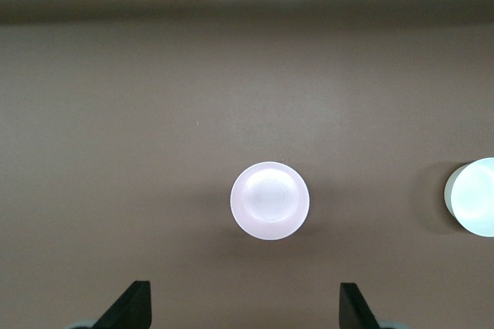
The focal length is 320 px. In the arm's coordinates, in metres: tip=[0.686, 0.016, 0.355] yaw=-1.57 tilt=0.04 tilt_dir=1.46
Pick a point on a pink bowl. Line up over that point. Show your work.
Pink bowl: pixel (270, 201)
Going straight down, the gripper lands at: (270, 186)
Gap right in the image ~ 0.000 m
Gap up in the image ~ -0.024 m
Image right, in the arm's axes = (cos(yaw), sin(yaw)) = (cos(-1.57), sin(-1.57)) = (0.001, -1.000)
Image up, in the arm's axes = (-sin(yaw), cos(yaw)) = (1.000, 0.001)
Move = gap right * image right + gap up * image up = 0.000 * (0.001, -1.000) + (-0.024) * (1.000, 0.001) = (-0.024, 0.000) m
Target = tip + move = (0.686, 0.016) + (-0.024, 0.000) = (0.662, 0.016) m
Length of the move = sqrt((-0.024)**2 + 0.000**2) = 0.024 m
Lined up before moving (within 0.02 m)? 0.024 >= 0.02, so no
